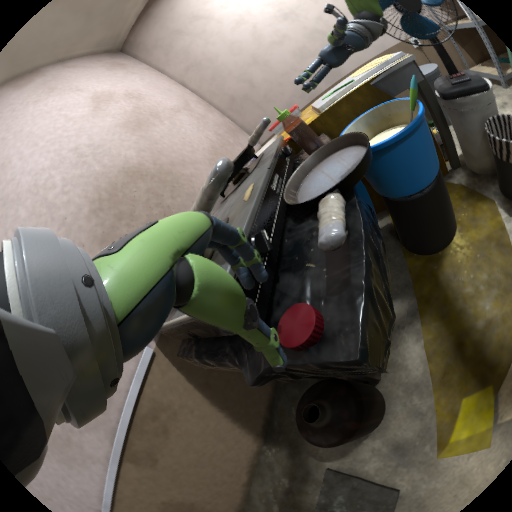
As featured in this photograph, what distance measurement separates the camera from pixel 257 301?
0.284 m

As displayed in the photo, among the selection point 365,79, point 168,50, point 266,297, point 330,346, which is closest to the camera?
point 330,346

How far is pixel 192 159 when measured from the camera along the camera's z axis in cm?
94.5

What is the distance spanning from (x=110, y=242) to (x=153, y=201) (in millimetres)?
255

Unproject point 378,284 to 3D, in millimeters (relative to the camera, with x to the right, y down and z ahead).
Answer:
(161, 38, 224)

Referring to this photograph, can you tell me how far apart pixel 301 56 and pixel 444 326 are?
179.2cm

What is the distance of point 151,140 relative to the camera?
0.797 meters

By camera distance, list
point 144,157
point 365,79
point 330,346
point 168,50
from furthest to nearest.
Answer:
point 168,50 → point 144,157 → point 365,79 → point 330,346

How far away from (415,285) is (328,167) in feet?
1.676

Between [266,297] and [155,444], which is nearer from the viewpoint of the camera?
[266,297]

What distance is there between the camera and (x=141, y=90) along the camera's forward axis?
86.1cm

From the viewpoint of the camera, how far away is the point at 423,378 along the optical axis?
34.1 cm

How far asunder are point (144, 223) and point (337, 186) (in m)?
0.654

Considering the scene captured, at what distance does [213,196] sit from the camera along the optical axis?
0.243 m

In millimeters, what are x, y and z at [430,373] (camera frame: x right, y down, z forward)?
(499, 336, 332)

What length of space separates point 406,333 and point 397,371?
12.7 centimetres

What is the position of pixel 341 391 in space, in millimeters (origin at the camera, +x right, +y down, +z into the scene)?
(193, 306, 343)

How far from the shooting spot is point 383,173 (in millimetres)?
423

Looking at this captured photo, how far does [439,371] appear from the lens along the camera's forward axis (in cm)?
31.2

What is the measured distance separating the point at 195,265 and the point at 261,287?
0.226 m

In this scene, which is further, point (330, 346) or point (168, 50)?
point (168, 50)

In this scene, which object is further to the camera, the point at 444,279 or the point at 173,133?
the point at 173,133

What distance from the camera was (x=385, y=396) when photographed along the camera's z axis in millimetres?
400
